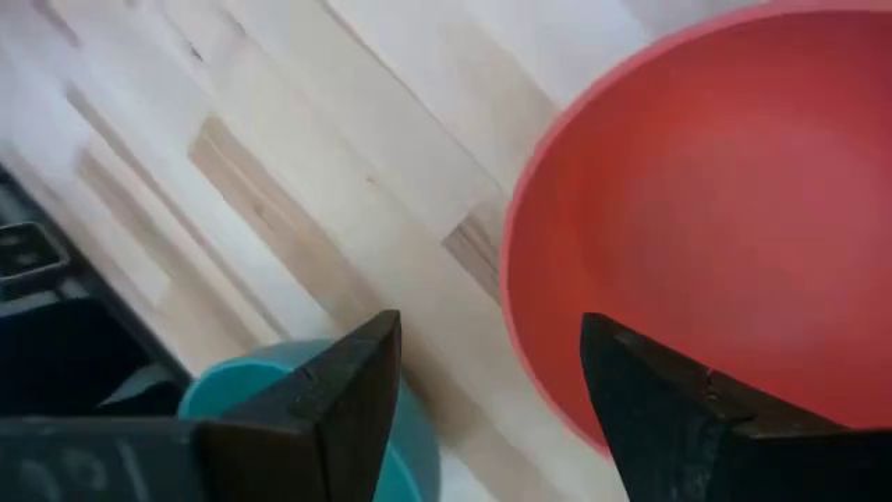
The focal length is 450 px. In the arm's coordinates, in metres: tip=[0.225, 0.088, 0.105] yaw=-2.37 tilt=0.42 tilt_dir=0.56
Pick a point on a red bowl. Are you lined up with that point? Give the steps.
Red bowl: pixel (701, 211)
Where the gripper would land: (556, 250)
Gap right in the image ≈ 0.050 m
Gap up in the image ≈ 0.017 m
Image right, in the arm's axes = (cos(yaw), sin(yaw)) = (cos(-2.37), sin(-2.37)) = (-0.717, -0.697)
Image up, in the arm's axes = (-sin(yaw), cos(yaw)) = (0.697, -0.717)
Move = gap right · image right + gap up · image up = 0.050 · (-0.717, -0.697) + 0.017 · (0.697, -0.717) = (-0.024, -0.047) m
Goal = tip + move = (0.225, 0.088) + (-0.024, -0.047) = (0.201, 0.041) m
Length of the move = √((-0.024)² + (-0.047)²) = 0.053 m
Lined up (within 0.02 m)? 0.053 ≥ 0.02, so no
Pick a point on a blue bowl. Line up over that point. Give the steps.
Blue bowl: pixel (240, 377)
Where the gripper would land: (556, 250)
Gap right in the image ≈ -0.141 m
Gap up in the image ≈ -0.071 m
Image right, in the arm's axes = (cos(yaw), sin(yaw)) = (cos(-2.37), sin(-2.37)) = (-0.717, -0.697)
Image up, in the arm's axes = (-sin(yaw), cos(yaw)) = (0.697, -0.717)
Move = gap right · image right + gap up · image up = -0.141 · (-0.717, -0.697) + (-0.071) · (0.697, -0.717) = (0.052, 0.149) m
Goal = tip + move = (0.225, 0.088) + (0.052, 0.149) = (0.277, 0.237) m
Length of the move = √(0.052² + 0.149²) = 0.158 m
Lined up to begin with (within 0.02 m)? 0.158 ≥ 0.02, so no
